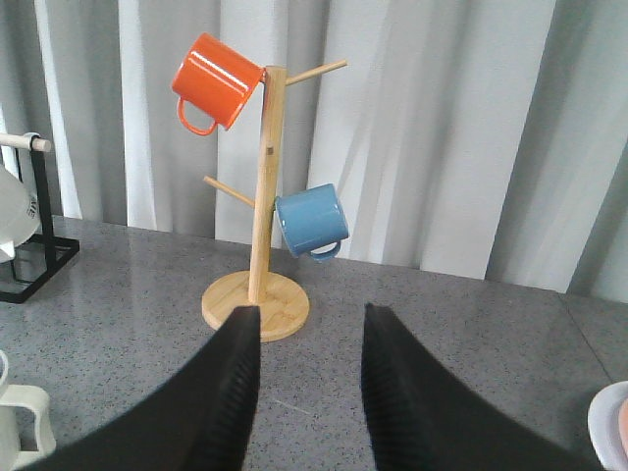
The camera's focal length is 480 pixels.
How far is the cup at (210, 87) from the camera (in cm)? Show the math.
Physical size ~ 6.8 cm
Opposite edges: (179, 67), (241, 108)
Size in the image = sqrt((241 - 179)**2 + (108 - 67)**2) = 74 px
Distance = focal length * physical size / size in the image = 480 * 6.8 / 74 = 44.1 cm
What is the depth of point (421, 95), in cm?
62.5
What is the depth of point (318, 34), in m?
0.62
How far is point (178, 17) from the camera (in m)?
0.62
